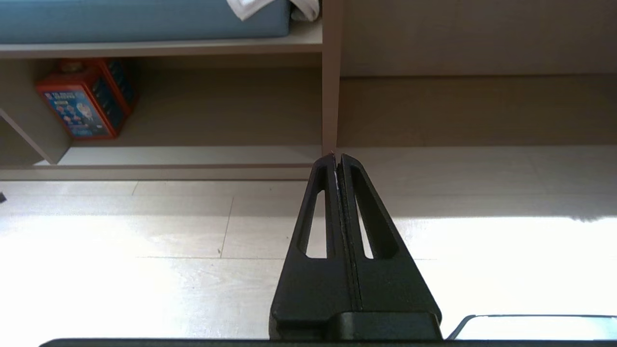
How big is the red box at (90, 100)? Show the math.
Physical size ≈ 16.5 cm
Opposite edges: (60, 119), (110, 88)
Apparent size = √((110 − 60)² + (119 − 88)²) = 59 px
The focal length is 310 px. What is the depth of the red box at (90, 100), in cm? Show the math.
Depth = focal length × physical size ÷ apparent size = 310 × 16.5 ÷ 59 = 86.7 cm
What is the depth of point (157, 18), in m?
0.60
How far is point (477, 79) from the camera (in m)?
1.22
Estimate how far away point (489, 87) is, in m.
1.19
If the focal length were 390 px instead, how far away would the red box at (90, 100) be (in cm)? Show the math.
Depth = focal length × physical size ÷ apparent size = 390 × 16.5 ÷ 59 = 109.1 cm
